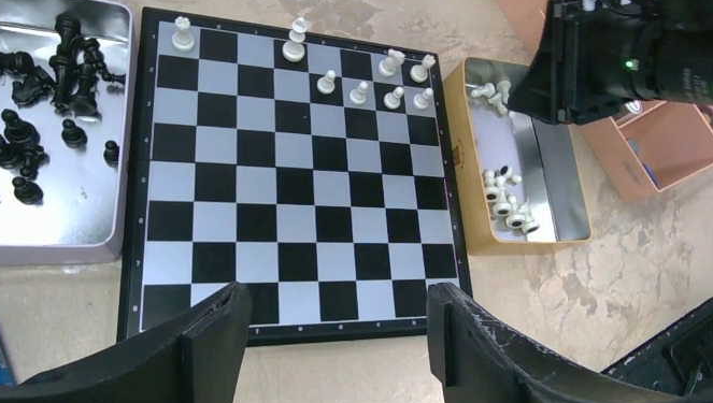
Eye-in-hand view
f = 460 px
Operator: Which of these two is further from the camera: the point at column 9, row 155, the silver metal tray at column 13, row 248?
Robot: the point at column 9, row 155
Operator: What's the depth of the point at column 653, row 366 in this frame?
Robot: 46cm
Operator: How far away from the viewer does the point at column 662, row 178 sit?
Robot: 52cm
Operator: Roughly how far is the silver metal tray at column 13, row 248 from the point at column 9, row 155 in the actual scene?
Robot: 8cm
Operator: Estimate the distance that separates the point at column 662, row 178 and the point at column 653, row 366.
Robot: 21cm
Operator: Which is closer to the camera if you compare the point at column 397, row 102 and the point at column 470, row 18?
Robot: the point at column 397, row 102
Operator: The point at column 424, row 156 — depth?
Robot: 44cm
Operator: Would you say the point at column 359, row 145 lies more than 20cm from where the camera is?
Robot: yes
